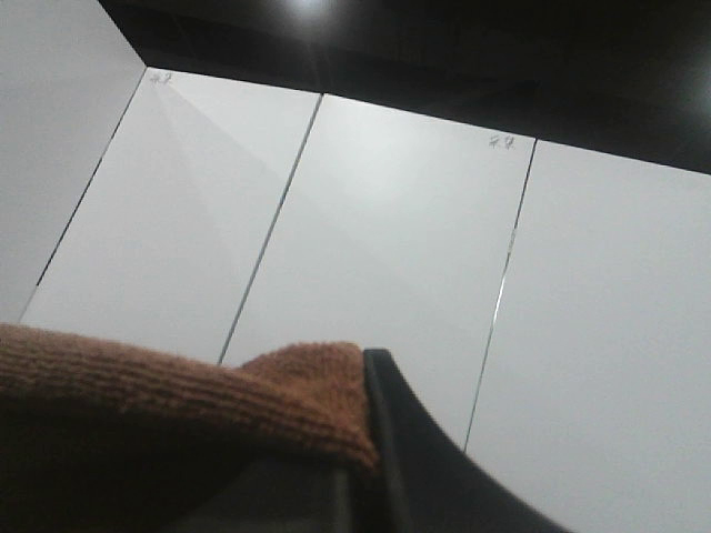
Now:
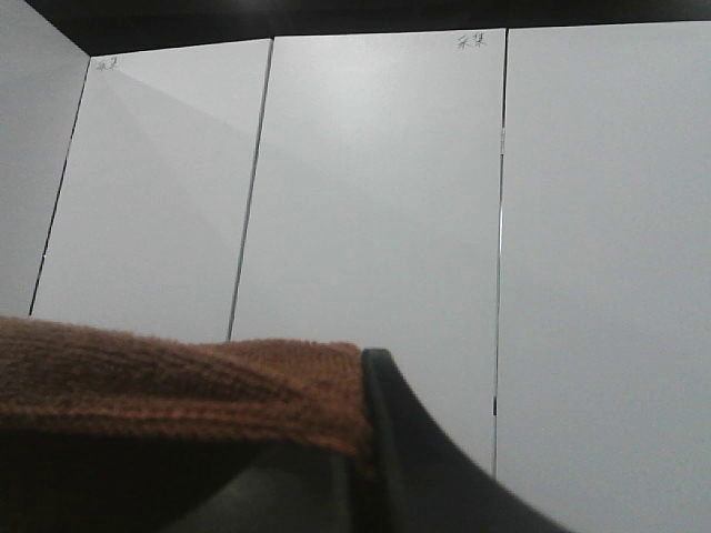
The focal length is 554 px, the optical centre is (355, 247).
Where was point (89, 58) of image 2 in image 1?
[145, 67]
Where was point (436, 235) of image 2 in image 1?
[434, 313]
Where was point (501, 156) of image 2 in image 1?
[508, 254]
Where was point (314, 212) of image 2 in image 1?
[326, 265]
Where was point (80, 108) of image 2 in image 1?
[126, 113]
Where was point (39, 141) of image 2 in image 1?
[81, 137]
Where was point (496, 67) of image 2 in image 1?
[519, 171]
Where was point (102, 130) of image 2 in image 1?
[142, 139]
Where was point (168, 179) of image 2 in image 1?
[195, 200]
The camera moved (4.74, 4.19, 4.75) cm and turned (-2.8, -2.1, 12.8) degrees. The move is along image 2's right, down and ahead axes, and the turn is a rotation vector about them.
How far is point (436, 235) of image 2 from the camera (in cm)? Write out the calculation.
Match in image 1: (434, 313)
Lens distortion: small
Without the rotation = (434, 313) rotated by (2.8, 2.1, -12.8) degrees = (464, 265)
Shift in y = 265 - 235 = 30 px
Pixels from centre = 265 - 247 = 18 px
Depth = (focal length · move down - pixels from centre · move ahead) / shift = (554 · 4.19 - 18 · 4.75) / 30 = (2321.26 - 85.5) / 30 = 2235.76 / 30 = 74.5 cm
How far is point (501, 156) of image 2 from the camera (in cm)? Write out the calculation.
Match in image 1: (508, 254)
Lens distortion: small
Without the rotation = (508, 254) rotated by (2.8, 2.1, -12.8) degrees = (525, 190)
Shift in y = 190 - 156 = 34 px
Pixels from centre = 190 - 247 = -57 px
Depth = (focal length · move down - pixels from centre · move ahead) / shift = (554 · 4.19 - (-57) · 4.75) / 34 = (2321.26 - (-270.75)) / 34 = 2592.01 / 34 = 76.2 cm
